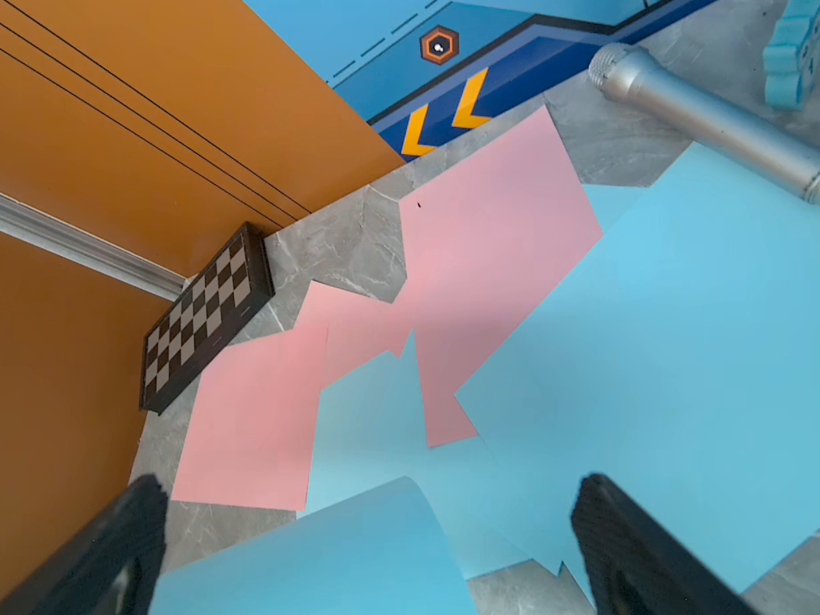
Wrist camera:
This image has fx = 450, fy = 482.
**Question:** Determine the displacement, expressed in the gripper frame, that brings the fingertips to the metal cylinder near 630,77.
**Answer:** 0.233 metres to the right / 0.033 metres up / 0.367 metres forward.

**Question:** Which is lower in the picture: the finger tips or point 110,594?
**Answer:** Point 110,594.

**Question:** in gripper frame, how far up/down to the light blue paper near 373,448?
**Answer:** 0.302 metres down.

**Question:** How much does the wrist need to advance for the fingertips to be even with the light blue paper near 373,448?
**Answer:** Around 0.269 metres.

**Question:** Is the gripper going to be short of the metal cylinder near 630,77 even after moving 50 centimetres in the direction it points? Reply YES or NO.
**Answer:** NO.

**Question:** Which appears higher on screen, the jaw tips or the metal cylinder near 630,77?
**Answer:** The metal cylinder near 630,77.

